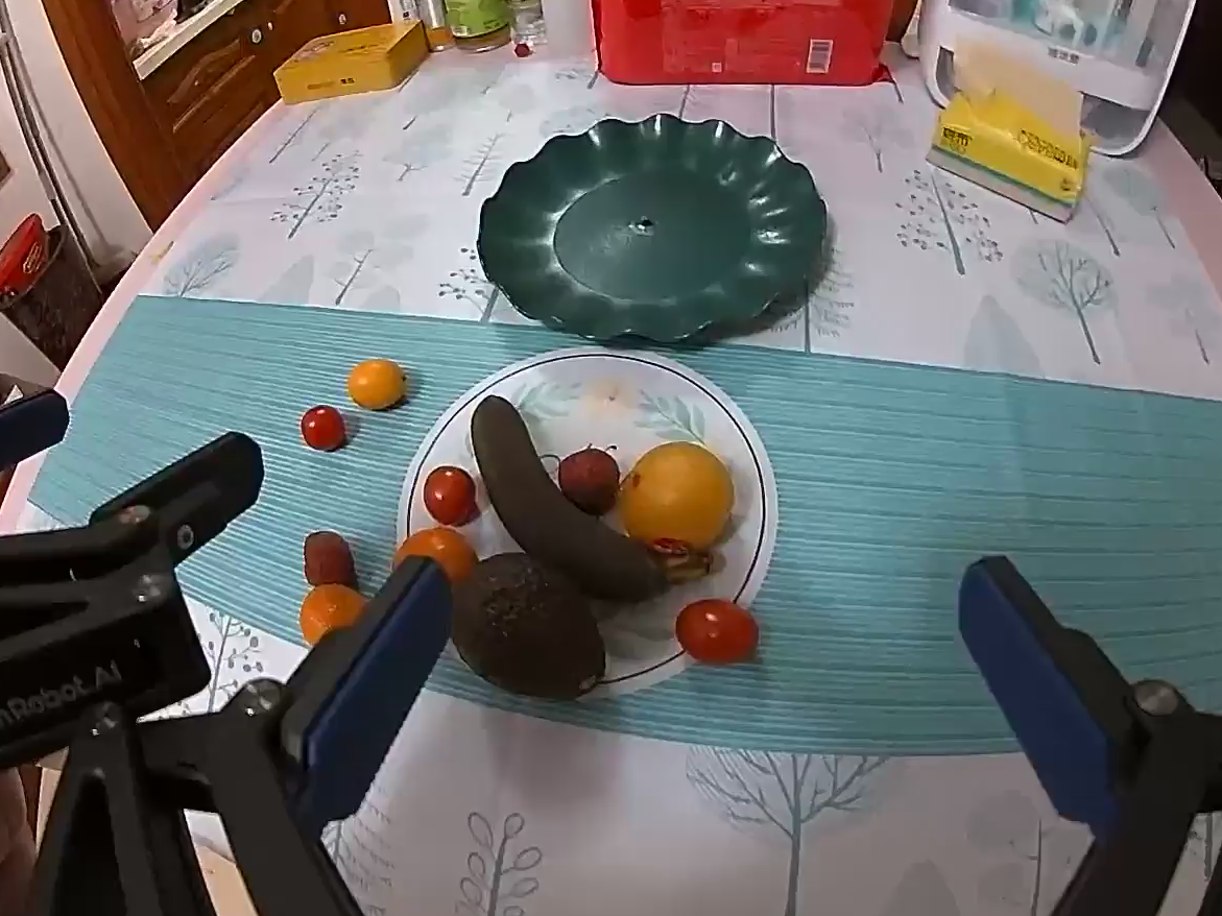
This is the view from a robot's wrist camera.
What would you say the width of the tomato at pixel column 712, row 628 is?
Approx. 3.6 centimeters
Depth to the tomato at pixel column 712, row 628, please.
Approx. 26.0 centimeters
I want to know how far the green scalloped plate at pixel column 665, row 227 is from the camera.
Approx. 44.3 centimeters
